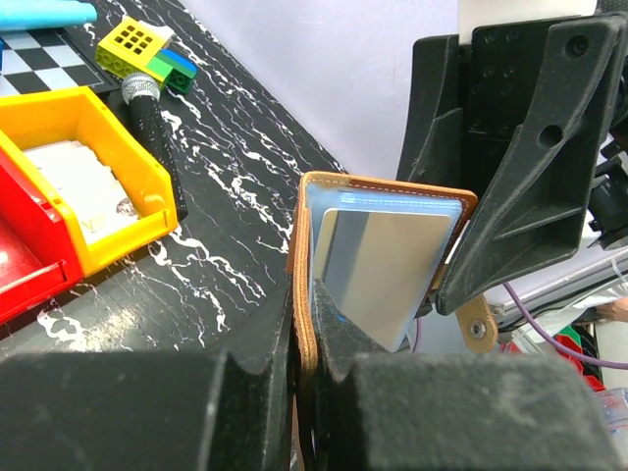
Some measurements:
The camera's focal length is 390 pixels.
**Camera distance of the spot at pixel (516, 209) (centimetres)? Reply in plain English.**
Depth: 16.3 centimeters.

**What is the Euclidean distance between the spot at pixel (174, 290) and the spot at pixel (430, 101) (centimetres)? Reply in plain English.**
It's about 35.3 centimeters.

**So is the spot at pixel (184, 384) further from the camera than 5 centimeters, would you say?**
no

**Guess how far the spot at pixel (466, 134) is from the lens. Answer in centimetres. Reply in plain English.**
The spot at pixel (466, 134) sits about 20.2 centimeters away.

**What's the spatial distance between the spot at pixel (466, 134) and the spot at pixel (184, 384) (centimetres)? Reply in plain English.**
My estimate is 20.5 centimeters.

